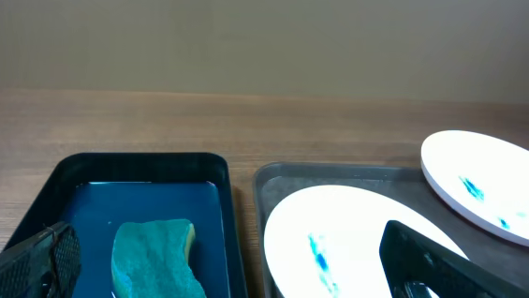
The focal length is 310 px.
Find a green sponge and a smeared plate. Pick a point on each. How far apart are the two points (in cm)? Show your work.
Green sponge: at (153, 275), depth ≈ 23.0 cm
Smeared plate: at (326, 223), depth ≈ 32.5 cm
Offset in the image plane ≈ 16.2 cm
Depth offset = 32.5 - 23.0 = 9.5 cm
Distance = √(offset in the image plane² + depth offset²) = √(16.2² + 9.5²) = 18.8 cm
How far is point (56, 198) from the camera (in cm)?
31.4
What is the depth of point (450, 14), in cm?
57.1
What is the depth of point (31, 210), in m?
0.27
